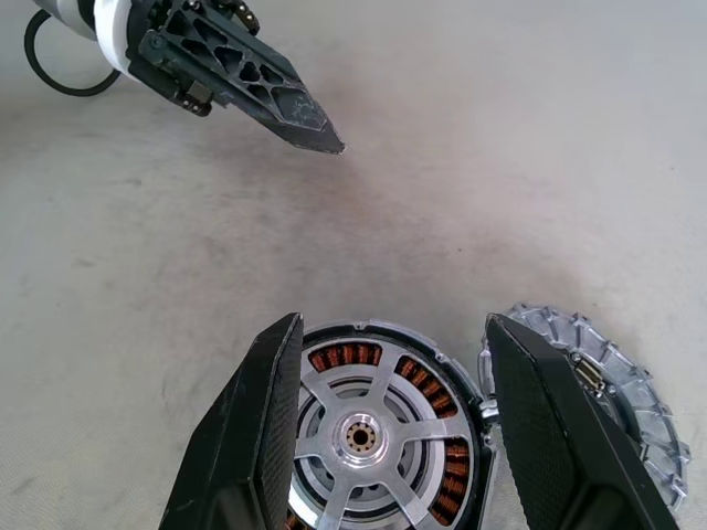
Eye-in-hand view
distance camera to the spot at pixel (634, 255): 23cm
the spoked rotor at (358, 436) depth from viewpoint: 14cm
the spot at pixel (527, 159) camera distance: 28cm
